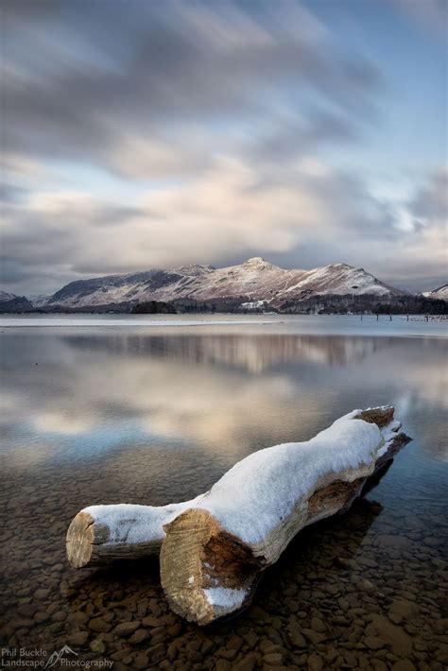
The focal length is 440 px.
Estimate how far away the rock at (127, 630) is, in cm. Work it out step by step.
Edges: (115, 633), (139, 622)
Actual span ≈ 32.9 cm
Span in the image = √((139 − 115)² + (633 − 622)²) = 26 px
Depth = focal length × actual span / span in the image = 440 × 32.9 / 26 = 556.8 cm
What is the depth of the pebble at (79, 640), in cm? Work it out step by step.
Edges: (67, 640), (87, 640)
Actual span ≈ 23.4 cm
Span in the image = 87 − 67 = 20 px
Depth = focal length × actual span / span in the image = 440 × 23.4 / 20 = 514.8 cm
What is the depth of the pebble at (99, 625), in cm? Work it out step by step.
Edges: (88, 625), (111, 624)
Actual span ≈ 28.6 cm
Span in the image = √((111 − 88)² + (625 − 624)²) = 23 px
Depth = focal length × actual span / span in the image = 440 × 28.6 / 23 = 547.1 cm
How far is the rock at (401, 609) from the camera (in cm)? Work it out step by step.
Edges: (388, 610), (418, 610)
Actual span ≈ 38.4 cm
Span in the image = 418 − 388 = 30 px
Depth = focal length × actual span / span in the image = 440 × 38.4 / 30 = 563.2 cm
